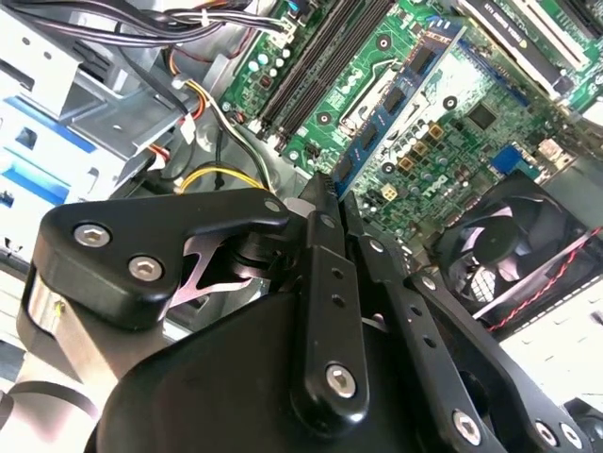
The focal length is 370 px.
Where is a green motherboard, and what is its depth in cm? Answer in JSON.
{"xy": [478, 122], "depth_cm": 31.4}
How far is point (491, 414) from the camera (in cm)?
8.8
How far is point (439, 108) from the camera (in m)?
0.312
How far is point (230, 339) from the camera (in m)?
0.072
